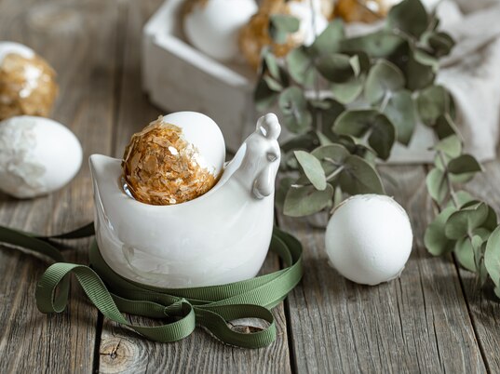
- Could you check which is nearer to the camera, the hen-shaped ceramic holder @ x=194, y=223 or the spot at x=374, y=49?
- The hen-shaped ceramic holder @ x=194, y=223
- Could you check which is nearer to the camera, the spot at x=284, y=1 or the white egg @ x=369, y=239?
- The white egg @ x=369, y=239
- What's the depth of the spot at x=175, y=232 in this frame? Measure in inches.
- 26.6 in
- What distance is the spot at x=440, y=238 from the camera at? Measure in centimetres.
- 75.5 cm
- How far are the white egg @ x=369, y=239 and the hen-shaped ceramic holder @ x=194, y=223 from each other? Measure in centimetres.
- 9.8 cm
